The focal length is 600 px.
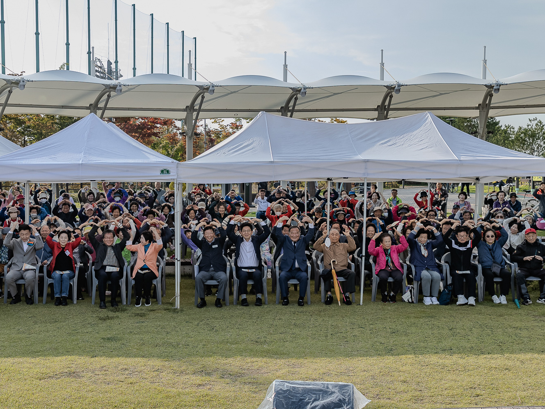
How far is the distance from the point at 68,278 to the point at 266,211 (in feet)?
16.7

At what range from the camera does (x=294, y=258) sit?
8392 mm

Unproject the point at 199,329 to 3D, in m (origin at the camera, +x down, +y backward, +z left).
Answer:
(1.44, -6.82, 0.84)

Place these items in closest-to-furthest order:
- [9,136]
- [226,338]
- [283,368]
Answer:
[283,368] < [226,338] < [9,136]

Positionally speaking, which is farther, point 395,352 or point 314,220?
point 314,220

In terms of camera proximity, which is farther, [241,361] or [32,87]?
[32,87]

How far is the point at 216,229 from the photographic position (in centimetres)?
856

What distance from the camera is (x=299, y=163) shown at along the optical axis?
8371mm

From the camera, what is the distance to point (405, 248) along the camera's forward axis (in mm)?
8798

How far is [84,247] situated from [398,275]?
14.5ft

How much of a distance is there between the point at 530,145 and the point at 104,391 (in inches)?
2433

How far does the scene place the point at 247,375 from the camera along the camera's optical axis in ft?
17.3

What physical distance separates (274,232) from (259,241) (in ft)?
1.17

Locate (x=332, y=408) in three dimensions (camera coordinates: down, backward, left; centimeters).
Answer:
(112, -337, -32)

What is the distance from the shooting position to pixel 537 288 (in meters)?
9.60

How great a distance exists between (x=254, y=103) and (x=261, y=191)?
420cm

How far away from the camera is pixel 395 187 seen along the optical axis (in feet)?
135

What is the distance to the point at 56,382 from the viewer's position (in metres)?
4.85

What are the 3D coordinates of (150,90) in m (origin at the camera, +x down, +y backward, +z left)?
(-3.20, -16.48, 3.42)

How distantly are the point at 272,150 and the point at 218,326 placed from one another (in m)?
2.90

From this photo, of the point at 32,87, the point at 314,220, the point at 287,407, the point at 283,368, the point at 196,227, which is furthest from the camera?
the point at 32,87

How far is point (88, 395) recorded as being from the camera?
460cm

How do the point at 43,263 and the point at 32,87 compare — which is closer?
the point at 43,263
